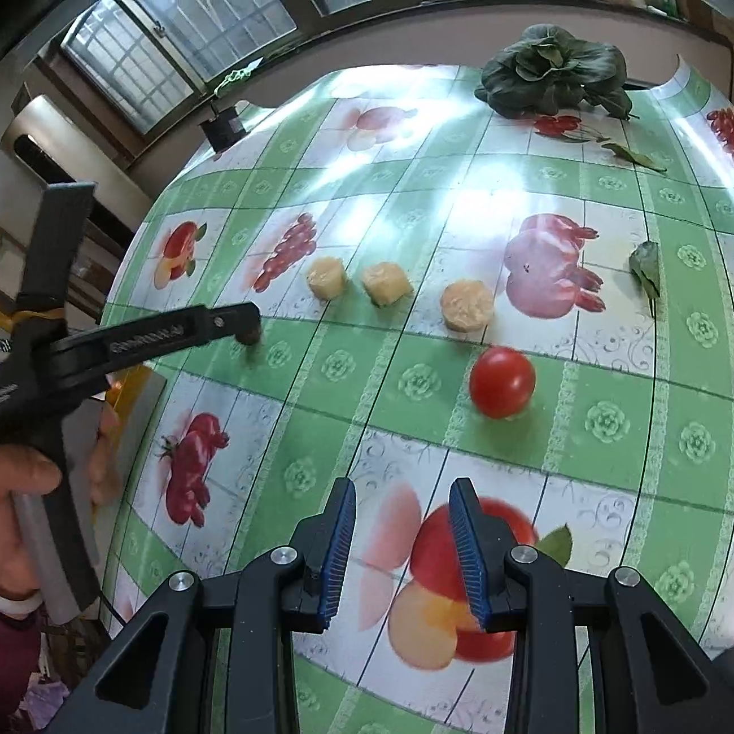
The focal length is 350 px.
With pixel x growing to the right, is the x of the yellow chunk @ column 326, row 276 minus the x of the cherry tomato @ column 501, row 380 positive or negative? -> negative
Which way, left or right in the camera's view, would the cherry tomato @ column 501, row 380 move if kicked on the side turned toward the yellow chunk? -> right
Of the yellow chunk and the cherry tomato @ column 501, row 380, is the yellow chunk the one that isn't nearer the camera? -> yes
